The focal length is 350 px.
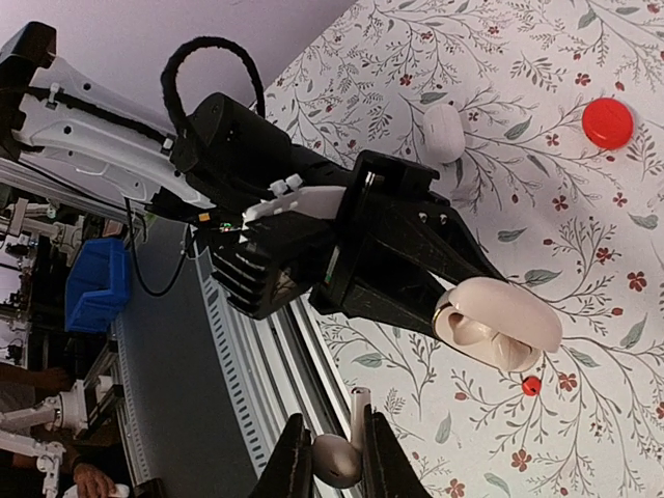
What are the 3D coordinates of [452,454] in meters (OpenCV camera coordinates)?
(0.103, 0.178, 0.256)

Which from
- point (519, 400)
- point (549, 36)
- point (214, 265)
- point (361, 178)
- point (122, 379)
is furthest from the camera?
point (122, 379)

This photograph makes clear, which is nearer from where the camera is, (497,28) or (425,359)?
(425,359)

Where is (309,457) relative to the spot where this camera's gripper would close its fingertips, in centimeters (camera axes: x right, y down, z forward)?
(-0.7, -0.5, -2.3)

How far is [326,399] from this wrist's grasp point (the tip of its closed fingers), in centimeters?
27.6

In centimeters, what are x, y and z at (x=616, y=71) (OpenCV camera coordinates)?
(27.6, -17.1, 23.7)

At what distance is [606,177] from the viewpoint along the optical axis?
23.4 centimetres

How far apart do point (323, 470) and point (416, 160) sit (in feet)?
1.096

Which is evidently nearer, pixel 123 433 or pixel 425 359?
pixel 425 359

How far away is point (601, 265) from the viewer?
225mm

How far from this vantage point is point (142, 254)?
2.338 ft

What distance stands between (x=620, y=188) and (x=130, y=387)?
0.857 m

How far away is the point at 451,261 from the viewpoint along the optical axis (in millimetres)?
159

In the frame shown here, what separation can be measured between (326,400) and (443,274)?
24.5 cm

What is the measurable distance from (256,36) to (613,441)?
73.2 centimetres

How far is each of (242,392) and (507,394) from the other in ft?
1.050

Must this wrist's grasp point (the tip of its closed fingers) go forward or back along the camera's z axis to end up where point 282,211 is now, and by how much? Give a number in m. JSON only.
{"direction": "forward", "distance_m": 0.064}

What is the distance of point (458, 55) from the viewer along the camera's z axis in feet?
1.161

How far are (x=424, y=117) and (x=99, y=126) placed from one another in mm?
295

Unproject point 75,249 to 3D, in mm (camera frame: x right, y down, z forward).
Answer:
(-973, 10, 1091)

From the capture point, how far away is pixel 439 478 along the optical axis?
0.255m

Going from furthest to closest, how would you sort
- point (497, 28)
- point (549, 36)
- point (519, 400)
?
1. point (497, 28)
2. point (549, 36)
3. point (519, 400)

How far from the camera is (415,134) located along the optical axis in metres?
0.364

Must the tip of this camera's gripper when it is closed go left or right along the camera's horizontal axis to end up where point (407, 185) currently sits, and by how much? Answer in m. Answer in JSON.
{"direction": "right", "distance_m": 0.040}

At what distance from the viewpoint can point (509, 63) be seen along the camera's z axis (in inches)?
12.26

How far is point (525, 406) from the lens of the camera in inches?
9.19

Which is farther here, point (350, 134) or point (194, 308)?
point (194, 308)
